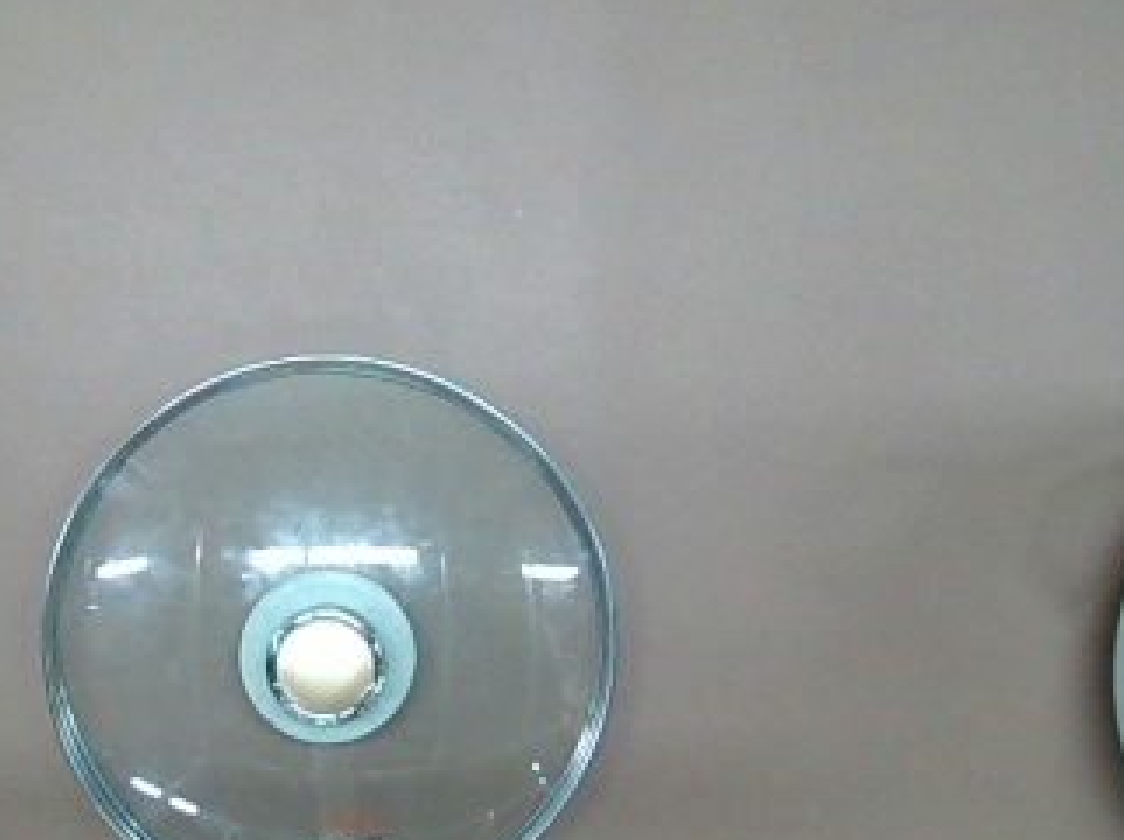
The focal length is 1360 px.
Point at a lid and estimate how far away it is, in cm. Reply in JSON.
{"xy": [327, 614], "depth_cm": 52.3}
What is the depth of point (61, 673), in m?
0.57
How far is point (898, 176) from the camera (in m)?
0.56
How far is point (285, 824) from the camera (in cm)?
57.5
